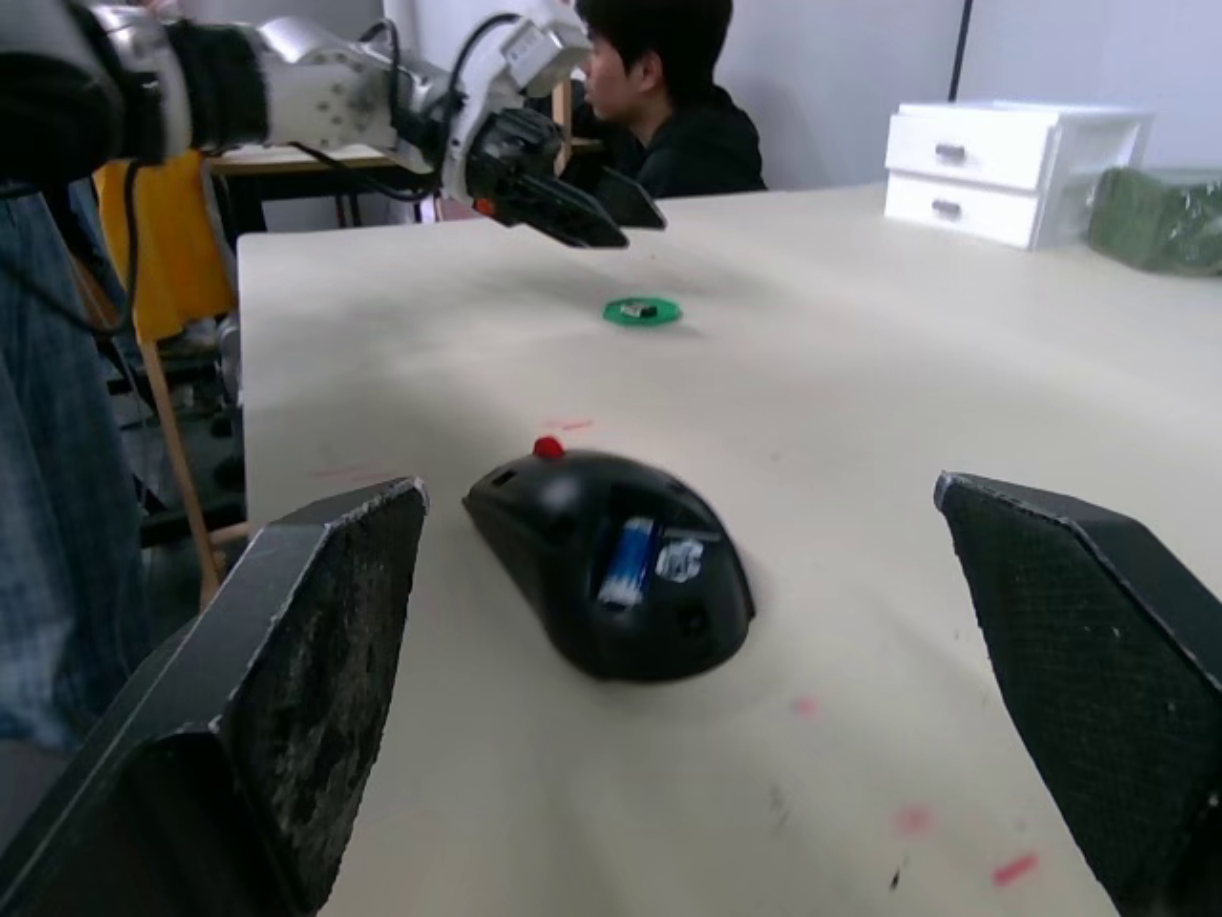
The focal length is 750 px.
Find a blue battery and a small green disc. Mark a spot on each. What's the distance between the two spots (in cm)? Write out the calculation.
Blue battery: pixel (625, 577), depth: about 19.7 cm
Small green disc: pixel (642, 310), depth: about 45.7 cm
Gap across the image: about 12.0 cm
Depth gap = 45.7 - 19.7 = 26.0 cm
Distance = sqrt(gap across the image^2 + depth gap^2) = sqrt(12.0^2 + 26.0^2) = 28.6 cm
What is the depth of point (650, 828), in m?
0.152
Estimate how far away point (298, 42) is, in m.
0.395
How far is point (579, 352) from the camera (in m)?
0.408
